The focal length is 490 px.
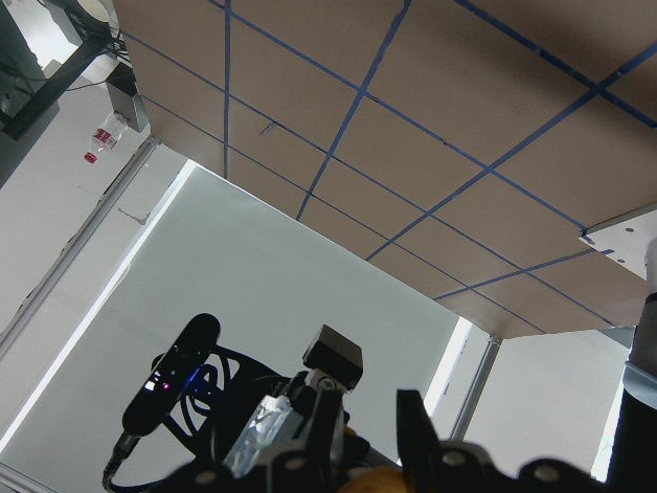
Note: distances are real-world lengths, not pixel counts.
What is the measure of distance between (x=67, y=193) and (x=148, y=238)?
0.436 metres

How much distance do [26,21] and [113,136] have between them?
35.3cm

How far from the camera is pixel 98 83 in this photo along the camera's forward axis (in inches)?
49.99

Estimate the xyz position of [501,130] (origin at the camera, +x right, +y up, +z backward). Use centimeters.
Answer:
(24.6, 16.5, -69.2)

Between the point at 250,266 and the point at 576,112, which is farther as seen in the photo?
the point at 250,266

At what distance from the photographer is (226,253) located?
248.9 cm

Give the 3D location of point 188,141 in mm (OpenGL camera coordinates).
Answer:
(-370, 278, -1292)

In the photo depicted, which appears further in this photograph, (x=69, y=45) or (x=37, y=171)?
(x=37, y=171)

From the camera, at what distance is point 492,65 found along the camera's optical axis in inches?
23.54

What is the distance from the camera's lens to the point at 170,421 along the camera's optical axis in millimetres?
308

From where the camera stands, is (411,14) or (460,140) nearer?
(411,14)

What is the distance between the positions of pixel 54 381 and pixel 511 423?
2257 mm

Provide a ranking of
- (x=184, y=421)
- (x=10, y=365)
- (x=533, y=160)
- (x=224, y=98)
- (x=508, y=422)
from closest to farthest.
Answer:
(x=184, y=421) → (x=533, y=160) → (x=224, y=98) → (x=10, y=365) → (x=508, y=422)

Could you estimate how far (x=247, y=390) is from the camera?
298 mm

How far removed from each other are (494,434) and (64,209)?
2.436m

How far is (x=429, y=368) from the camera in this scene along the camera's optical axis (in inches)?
99.10

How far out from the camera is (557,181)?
731mm

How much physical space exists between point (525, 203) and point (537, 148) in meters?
0.152

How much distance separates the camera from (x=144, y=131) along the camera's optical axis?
148.7 centimetres

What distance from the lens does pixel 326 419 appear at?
13.8cm

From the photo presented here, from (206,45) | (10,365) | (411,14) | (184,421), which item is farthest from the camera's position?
(10,365)

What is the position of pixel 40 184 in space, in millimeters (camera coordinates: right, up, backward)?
(-1402, 300, -2367)

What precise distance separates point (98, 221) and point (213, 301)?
46.55 inches
